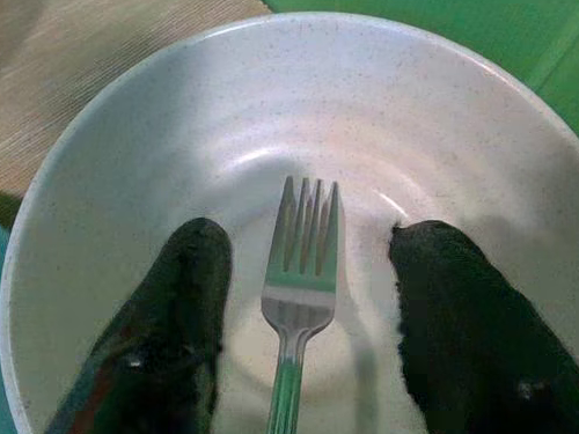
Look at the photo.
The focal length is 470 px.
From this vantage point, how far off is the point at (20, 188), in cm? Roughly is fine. 17 cm
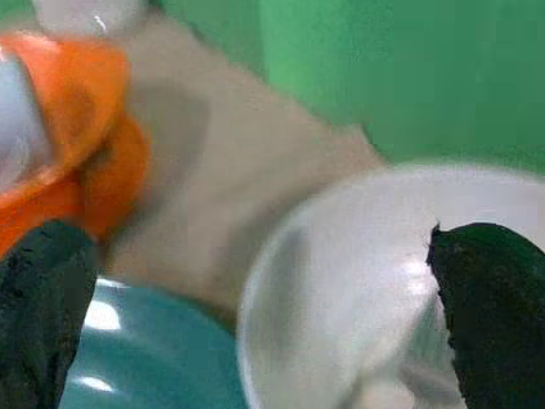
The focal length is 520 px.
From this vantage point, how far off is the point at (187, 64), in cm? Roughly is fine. 37 cm
